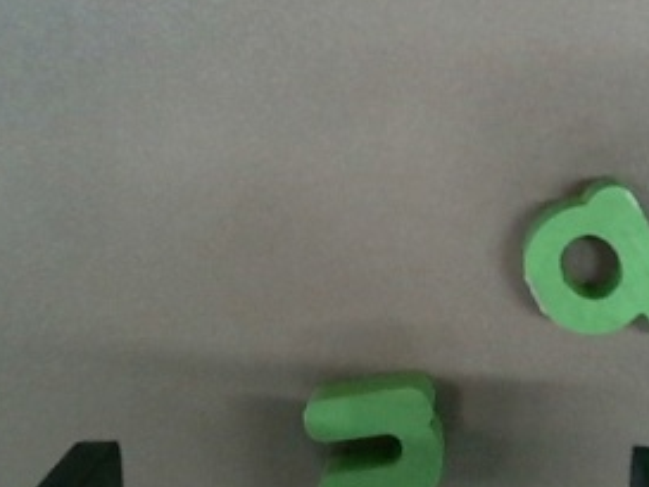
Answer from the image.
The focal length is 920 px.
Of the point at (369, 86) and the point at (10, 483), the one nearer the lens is the point at (369, 86).
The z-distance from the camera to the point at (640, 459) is 14.4 centimetres.
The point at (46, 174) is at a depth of 17.8 centimetres.
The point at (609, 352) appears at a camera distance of 17.0 centimetres.
